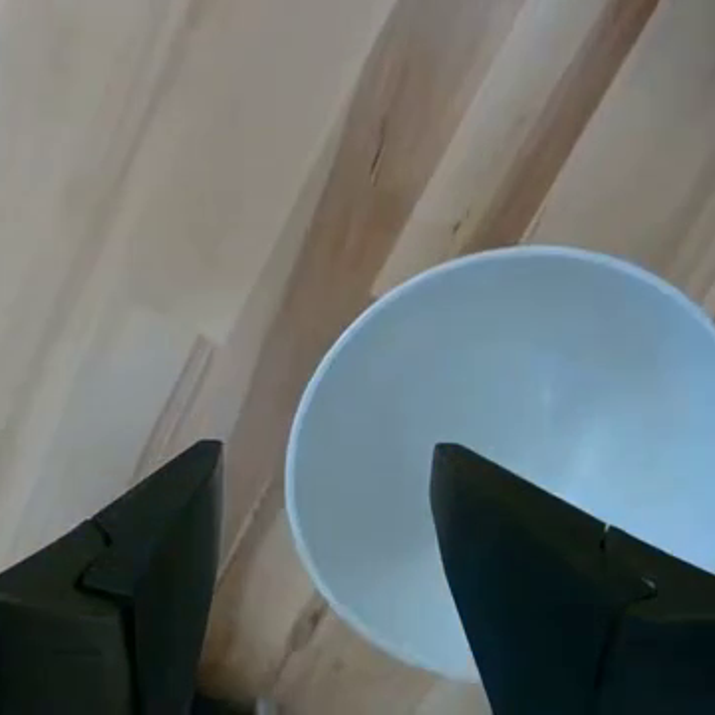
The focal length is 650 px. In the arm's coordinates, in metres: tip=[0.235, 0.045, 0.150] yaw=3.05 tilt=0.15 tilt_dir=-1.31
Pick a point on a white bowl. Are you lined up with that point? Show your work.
White bowl: at (539, 356)
Where the gripper would land: (329, 357)
Error right in the picture ≈ 0.083 m
Error up in the picture ≈ -0.008 m
Picture right, in the arm's axes = (cos(yaw), sin(yaw)) = (cos(3.05), sin(3.05)) = (-0.996, 0.091)
Picture up, in the arm's axes = (-sin(yaw), cos(yaw)) = (-0.091, -0.996)
Move = error right · picture right + error up · picture up = 0.083 · (-0.996, 0.091) + (-0.008) · (-0.091, -0.996) = (-0.082, 0.016) m
Target = tip + move = (0.235, 0.045) + (-0.082, 0.016) = (0.153, 0.061) m
Distance to move = √((-0.082)² + 0.016²) = 0.084 m
Lined up (within 0.02 m)? 0.084 ≥ 0.02, so no
